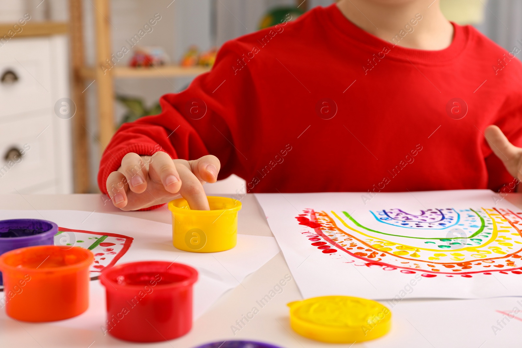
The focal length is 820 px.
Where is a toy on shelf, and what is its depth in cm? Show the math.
Location: (148, 57)
Edge pixels: (130, 58), (168, 55)
Size in pixels = √((168 − 130)² + (58 − 55)²) = 38 px
Actual size ≈ 8.3 cm
Depth = focal length × actual size / size in pixels = 820 × 8.3 / 38 = 179.1 cm
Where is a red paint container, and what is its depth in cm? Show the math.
Location: (149, 300)
Edge pixels: (107, 306), (191, 295)
Size in pixels = √((191 − 107)² + (306 − 295)²) = 85 px
Actual size ≈ 5.3 cm
Depth = focal length × actual size / size in pixels = 820 × 5.3 / 85 = 51.1 cm
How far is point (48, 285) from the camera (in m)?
0.53
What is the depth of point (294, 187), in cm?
90.9
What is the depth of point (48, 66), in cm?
154.7
